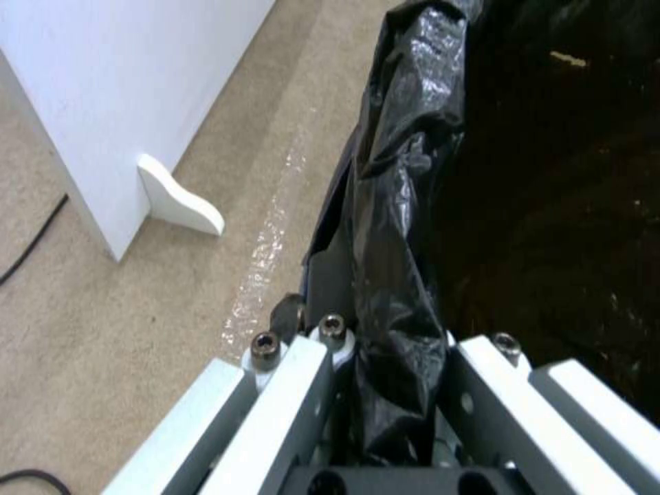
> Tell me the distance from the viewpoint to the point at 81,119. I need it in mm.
around 445 mm
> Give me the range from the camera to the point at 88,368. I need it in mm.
around 507 mm
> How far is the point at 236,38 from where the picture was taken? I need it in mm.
around 834 mm
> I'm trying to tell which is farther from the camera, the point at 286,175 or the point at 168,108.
the point at 286,175
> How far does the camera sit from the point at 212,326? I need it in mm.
around 559 mm
